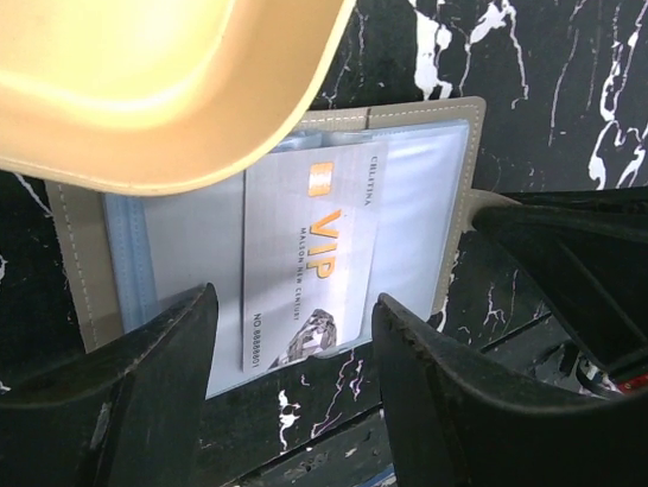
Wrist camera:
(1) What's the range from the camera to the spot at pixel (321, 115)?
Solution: The spot at pixel (321, 115) sits about 148 mm away.
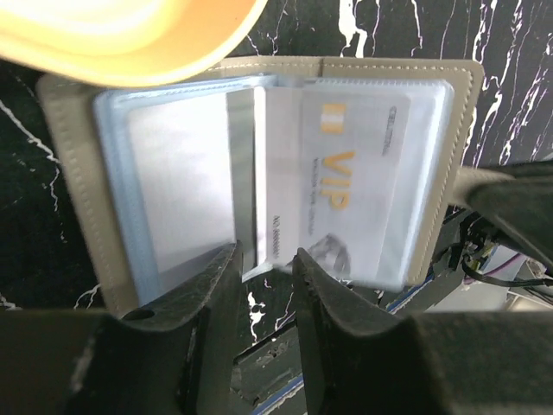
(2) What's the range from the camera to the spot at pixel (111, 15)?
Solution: The spot at pixel (111, 15) sits about 95 mm away.
